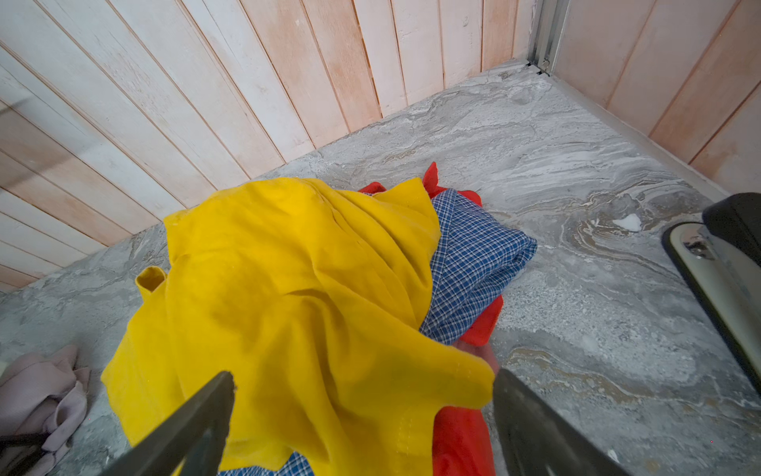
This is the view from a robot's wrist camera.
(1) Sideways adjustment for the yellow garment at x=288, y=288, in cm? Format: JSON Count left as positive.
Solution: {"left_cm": 4.4}
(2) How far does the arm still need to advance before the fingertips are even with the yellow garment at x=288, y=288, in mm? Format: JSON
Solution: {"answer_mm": 74}
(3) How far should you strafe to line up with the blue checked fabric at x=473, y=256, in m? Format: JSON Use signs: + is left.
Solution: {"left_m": -0.096}
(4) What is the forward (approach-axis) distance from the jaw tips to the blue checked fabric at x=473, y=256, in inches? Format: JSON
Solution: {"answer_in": 5.1}
